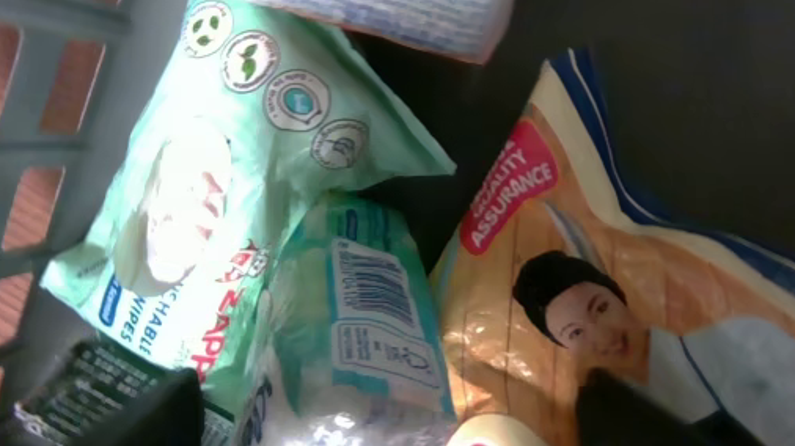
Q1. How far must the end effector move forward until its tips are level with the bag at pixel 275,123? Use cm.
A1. About 3.7 cm.

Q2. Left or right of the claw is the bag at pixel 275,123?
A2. Left.

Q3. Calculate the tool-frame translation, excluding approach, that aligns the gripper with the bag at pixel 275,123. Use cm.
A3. 2.3 cm to the left, 4.2 cm up.

